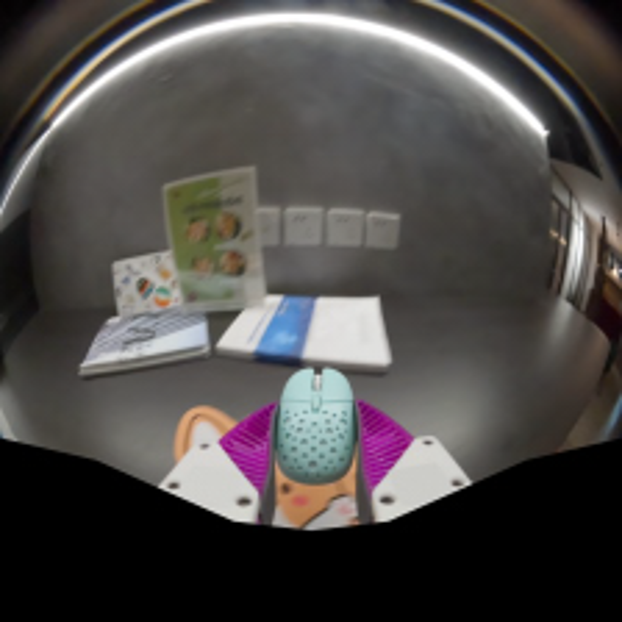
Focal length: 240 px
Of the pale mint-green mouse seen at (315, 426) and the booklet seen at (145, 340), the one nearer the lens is the pale mint-green mouse.
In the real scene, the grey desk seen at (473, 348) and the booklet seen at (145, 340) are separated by 711 mm, point to point.
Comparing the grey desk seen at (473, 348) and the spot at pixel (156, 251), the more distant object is the spot at pixel (156, 251).
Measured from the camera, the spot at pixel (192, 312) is 539 mm away.
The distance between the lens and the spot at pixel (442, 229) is 606 mm.
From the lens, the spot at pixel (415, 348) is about 461 mm away.
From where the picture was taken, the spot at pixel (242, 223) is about 473 mm away.
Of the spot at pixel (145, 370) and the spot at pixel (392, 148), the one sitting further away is the spot at pixel (392, 148).
